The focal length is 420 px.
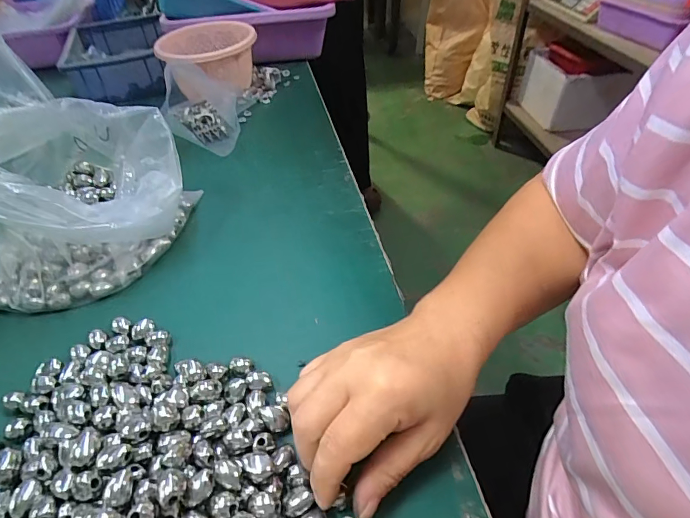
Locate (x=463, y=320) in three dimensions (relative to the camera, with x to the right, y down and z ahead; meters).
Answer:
(0.072, 0.038, 0.265)

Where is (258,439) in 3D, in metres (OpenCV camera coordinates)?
(-0.054, 0.111, 0.256)

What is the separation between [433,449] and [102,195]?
39.4cm

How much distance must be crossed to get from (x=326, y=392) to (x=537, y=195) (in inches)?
8.92

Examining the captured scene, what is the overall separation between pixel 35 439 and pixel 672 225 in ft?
1.23

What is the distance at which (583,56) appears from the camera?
1276 millimetres

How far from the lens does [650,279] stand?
198mm

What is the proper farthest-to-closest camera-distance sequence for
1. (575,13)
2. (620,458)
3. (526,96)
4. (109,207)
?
(526,96)
(575,13)
(109,207)
(620,458)

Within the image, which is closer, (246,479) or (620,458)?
(620,458)

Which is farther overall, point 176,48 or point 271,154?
point 176,48

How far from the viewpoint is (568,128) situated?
4.639 ft

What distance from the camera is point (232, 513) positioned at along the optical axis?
0.22 metres

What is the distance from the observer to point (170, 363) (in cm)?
31.3

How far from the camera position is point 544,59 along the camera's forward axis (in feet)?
4.56

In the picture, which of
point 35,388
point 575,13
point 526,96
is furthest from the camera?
point 526,96

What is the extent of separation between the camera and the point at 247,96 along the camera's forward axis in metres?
0.65

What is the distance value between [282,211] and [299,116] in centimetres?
21.7

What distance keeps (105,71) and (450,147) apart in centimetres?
139.3

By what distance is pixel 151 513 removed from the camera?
0.21m

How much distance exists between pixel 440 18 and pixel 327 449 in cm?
181.6

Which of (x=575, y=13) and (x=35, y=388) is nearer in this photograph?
(x=35, y=388)

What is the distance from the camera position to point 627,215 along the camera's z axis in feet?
0.74

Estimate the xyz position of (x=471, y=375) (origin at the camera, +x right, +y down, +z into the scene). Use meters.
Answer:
(0.072, 0.067, 0.248)
